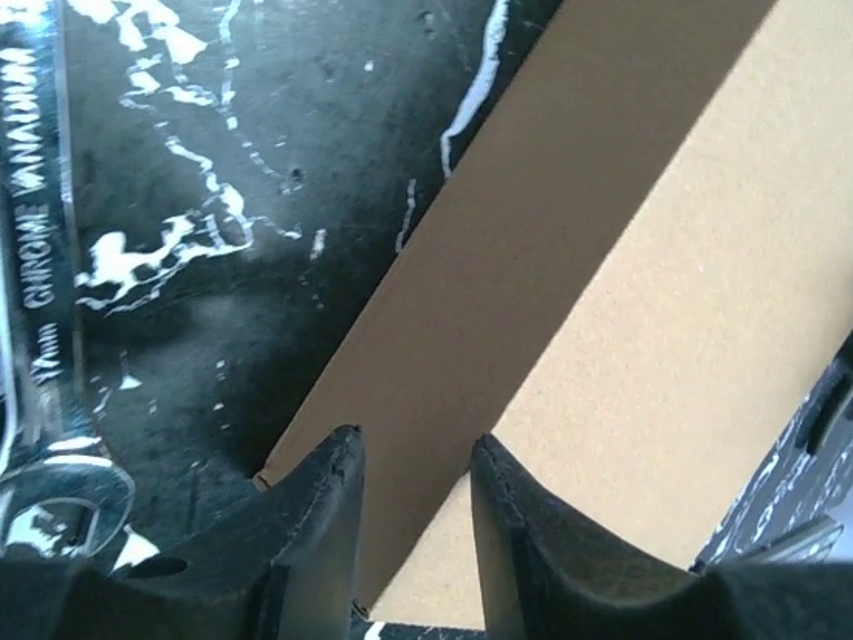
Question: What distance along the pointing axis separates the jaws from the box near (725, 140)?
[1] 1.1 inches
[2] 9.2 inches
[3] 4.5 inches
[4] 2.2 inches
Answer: [4] 2.2 inches

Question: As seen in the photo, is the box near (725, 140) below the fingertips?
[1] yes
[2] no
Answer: [2] no

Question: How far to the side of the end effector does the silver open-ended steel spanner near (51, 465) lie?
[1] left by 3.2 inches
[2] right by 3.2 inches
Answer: [1] left by 3.2 inches

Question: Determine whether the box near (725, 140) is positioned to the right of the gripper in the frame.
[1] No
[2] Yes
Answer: [2] Yes

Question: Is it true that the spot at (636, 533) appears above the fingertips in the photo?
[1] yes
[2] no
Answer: [2] no

